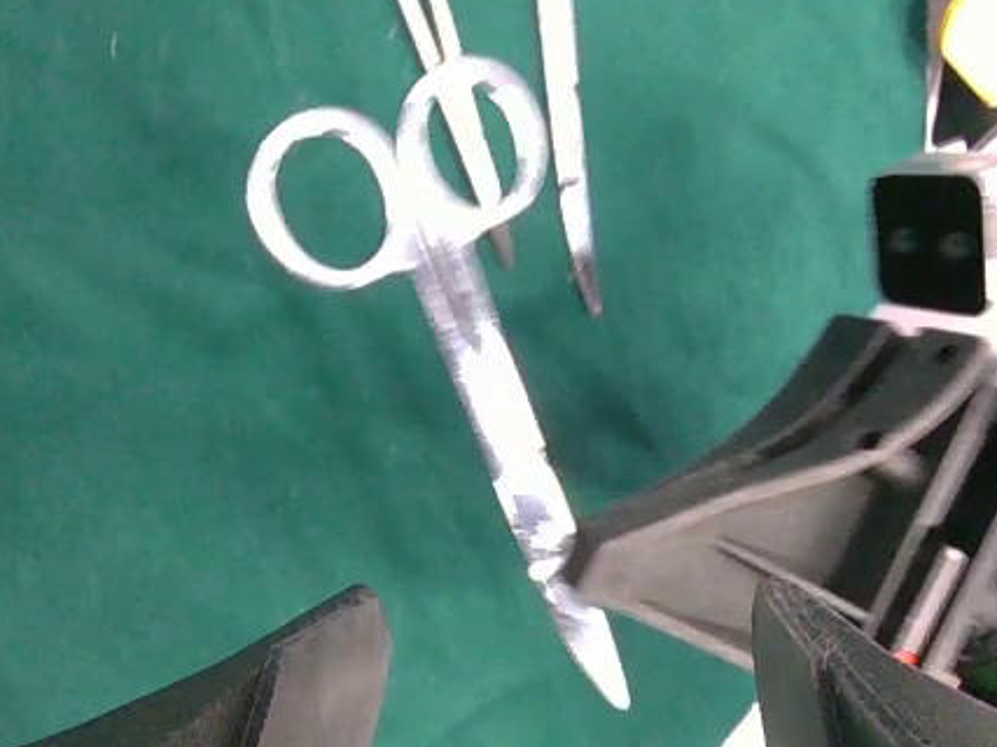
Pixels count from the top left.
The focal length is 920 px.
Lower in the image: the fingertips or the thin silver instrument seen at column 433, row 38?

The fingertips are lower in the image.

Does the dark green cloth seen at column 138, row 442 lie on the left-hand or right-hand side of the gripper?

Left.

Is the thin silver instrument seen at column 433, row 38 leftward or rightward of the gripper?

I'd say left.

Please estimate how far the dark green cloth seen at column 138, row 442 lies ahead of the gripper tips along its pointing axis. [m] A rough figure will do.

Approx. 0.05 metres.

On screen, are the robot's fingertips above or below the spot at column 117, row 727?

In the image, the robot's fingertips are above the spot at column 117, row 727.

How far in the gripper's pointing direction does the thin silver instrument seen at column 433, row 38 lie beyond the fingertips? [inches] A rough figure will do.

Approximately 5 inches.

